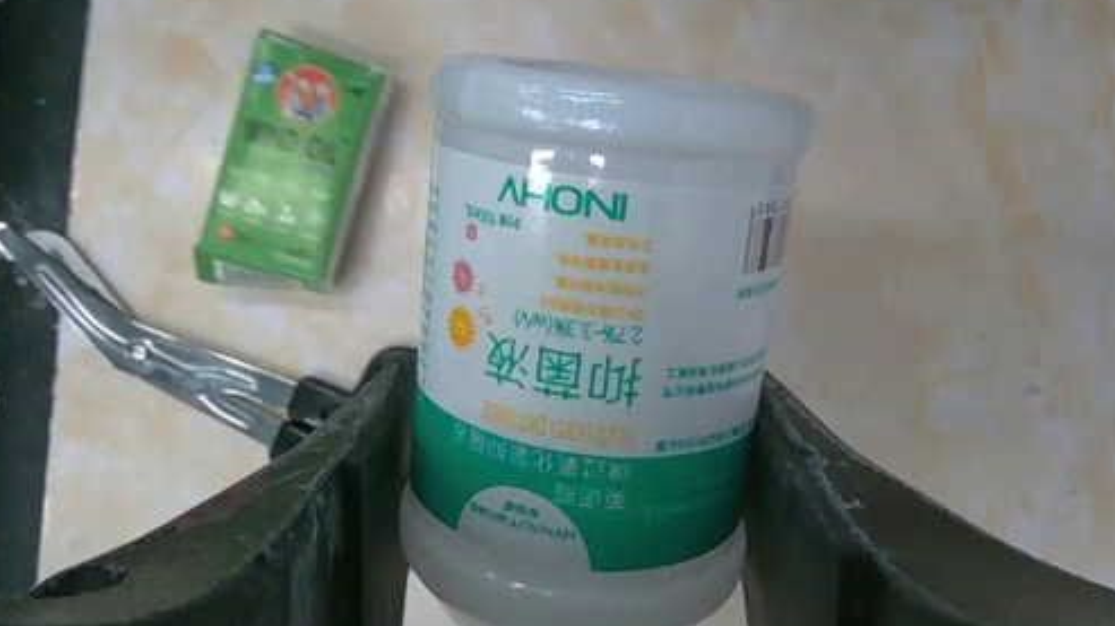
Q: Determine the physical width of the green printed label at (595, 294).
Options: 38 millimetres | 21 millimetres
A: 38 millimetres
Q: I want to know how far the green printed label at (595, 294) is from the camera.
Options: 204 millimetres | 100 millimetres
A: 100 millimetres
Q: At what distance from the camera does the white bottle at (609, 200) appear?
Options: 97 millimetres | 235 millimetres | 151 millimetres
A: 97 millimetres
